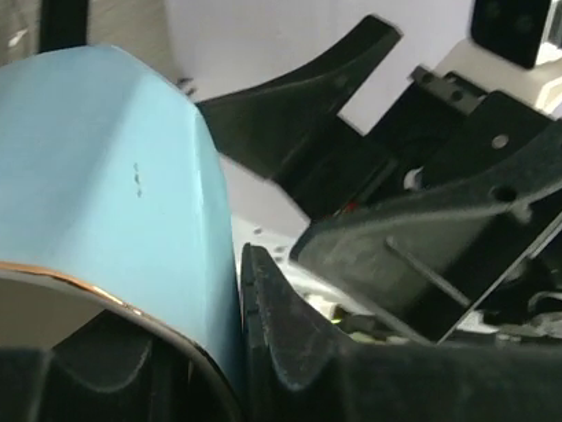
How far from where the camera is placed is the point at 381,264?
0.215m

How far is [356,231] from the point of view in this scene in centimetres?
20.2

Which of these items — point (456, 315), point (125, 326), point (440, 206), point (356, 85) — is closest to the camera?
point (125, 326)

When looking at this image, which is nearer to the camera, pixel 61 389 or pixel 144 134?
pixel 61 389

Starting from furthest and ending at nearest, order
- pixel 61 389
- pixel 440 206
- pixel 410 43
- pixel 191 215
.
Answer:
pixel 410 43 > pixel 440 206 > pixel 191 215 > pixel 61 389

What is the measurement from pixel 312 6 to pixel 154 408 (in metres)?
0.706

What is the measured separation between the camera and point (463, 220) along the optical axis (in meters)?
0.224

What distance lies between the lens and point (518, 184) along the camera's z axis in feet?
0.725

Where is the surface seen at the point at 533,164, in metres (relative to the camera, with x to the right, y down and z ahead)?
(0.091, -0.017, 0.225)

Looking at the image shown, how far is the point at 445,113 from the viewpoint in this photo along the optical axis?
0.283 m

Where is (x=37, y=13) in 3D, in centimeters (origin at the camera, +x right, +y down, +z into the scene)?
(-21.5, -17.5, 49.6)

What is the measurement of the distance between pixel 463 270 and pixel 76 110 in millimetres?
164

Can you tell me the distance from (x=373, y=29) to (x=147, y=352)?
0.260 metres

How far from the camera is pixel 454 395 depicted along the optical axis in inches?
1.34

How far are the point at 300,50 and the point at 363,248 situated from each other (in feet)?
1.925

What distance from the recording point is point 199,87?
0.820m

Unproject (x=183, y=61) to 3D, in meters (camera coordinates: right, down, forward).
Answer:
(-0.136, -0.208, 0.803)

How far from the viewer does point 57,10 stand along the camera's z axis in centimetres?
46.8

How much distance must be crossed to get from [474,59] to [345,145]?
0.073 meters

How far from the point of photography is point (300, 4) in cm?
72.1

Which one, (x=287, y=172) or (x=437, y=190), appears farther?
(x=287, y=172)

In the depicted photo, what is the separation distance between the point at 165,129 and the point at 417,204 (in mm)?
109
